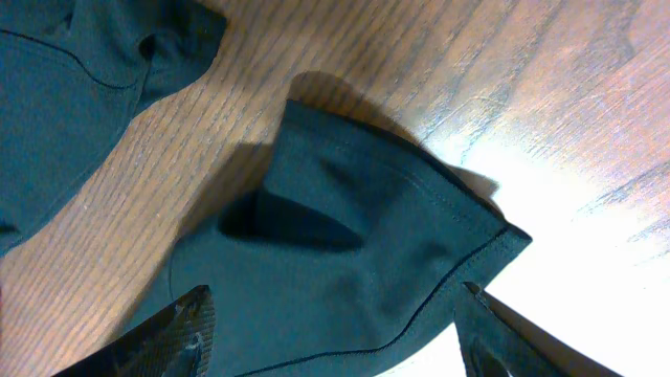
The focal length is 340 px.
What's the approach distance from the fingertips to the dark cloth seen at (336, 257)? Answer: Looking down the gripper's axis, the fingertips are behind the dark cloth seen at (336, 257) by 3.2 cm.
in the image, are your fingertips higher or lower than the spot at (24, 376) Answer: The fingertips are higher in the image.
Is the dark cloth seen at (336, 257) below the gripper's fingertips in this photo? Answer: No.
